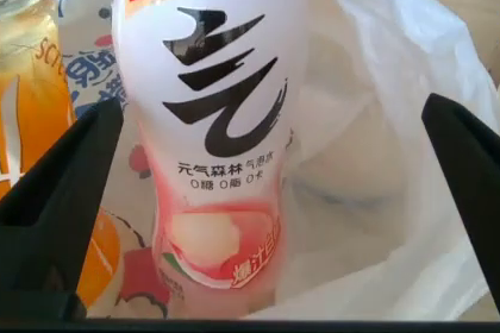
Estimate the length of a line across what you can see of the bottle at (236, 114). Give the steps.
Physical size ≈ 5.4 cm
Edges: (136, 114), (293, 114)
Size in the image = 293 - 136 = 157 px
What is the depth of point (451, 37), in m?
0.157
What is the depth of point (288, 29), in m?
0.115
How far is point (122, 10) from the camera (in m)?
0.110
